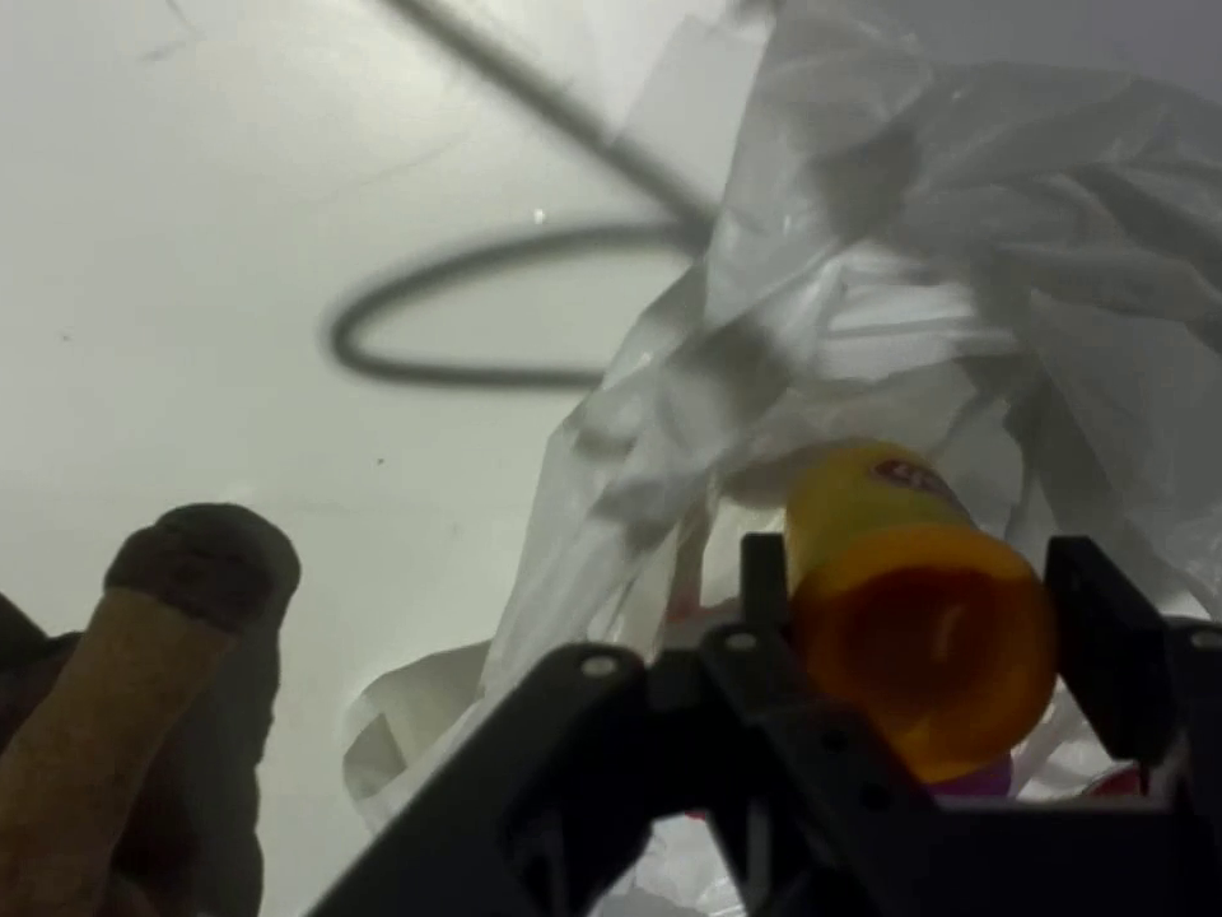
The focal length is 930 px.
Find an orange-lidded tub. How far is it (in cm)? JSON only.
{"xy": [924, 619], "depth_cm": 15.8}
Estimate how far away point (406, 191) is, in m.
0.18
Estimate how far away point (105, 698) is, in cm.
18.8
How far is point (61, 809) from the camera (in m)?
0.18
